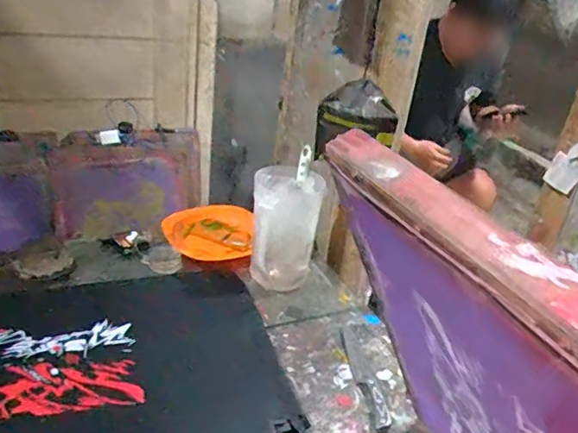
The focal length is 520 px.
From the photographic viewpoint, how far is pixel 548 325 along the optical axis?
0.906 ft

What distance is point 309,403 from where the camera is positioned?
2.639 feet

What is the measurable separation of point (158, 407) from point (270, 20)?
6.438 ft

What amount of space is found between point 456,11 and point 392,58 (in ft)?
4.620

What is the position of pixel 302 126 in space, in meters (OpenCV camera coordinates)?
(0.039, -0.252, 1.466)

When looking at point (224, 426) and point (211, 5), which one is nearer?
point (224, 426)

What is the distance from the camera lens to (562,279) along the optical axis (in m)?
0.290

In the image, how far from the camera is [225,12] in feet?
6.874

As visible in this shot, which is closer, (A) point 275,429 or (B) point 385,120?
(A) point 275,429

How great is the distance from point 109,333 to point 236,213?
50.3cm

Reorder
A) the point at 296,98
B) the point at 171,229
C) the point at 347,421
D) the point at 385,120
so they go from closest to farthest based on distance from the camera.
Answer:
the point at 347,421 → the point at 385,120 → the point at 171,229 → the point at 296,98

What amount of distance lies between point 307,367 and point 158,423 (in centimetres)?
25.8

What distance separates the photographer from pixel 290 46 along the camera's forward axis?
134.6 cm

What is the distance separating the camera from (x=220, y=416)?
2.464 ft

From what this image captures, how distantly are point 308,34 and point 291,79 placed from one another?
0.129 m

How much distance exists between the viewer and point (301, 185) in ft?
3.415

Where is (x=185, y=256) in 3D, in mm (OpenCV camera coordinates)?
(-220, 85, 1115)

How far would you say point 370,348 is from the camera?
3.108ft

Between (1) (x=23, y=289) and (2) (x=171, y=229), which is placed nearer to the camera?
(1) (x=23, y=289)

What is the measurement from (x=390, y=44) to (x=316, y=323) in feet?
1.772

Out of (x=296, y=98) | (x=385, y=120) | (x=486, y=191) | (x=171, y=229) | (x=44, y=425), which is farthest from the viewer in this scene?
(x=486, y=191)

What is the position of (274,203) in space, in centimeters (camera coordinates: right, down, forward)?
(-2.8, -2.5, 99.3)

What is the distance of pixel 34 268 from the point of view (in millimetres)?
1040
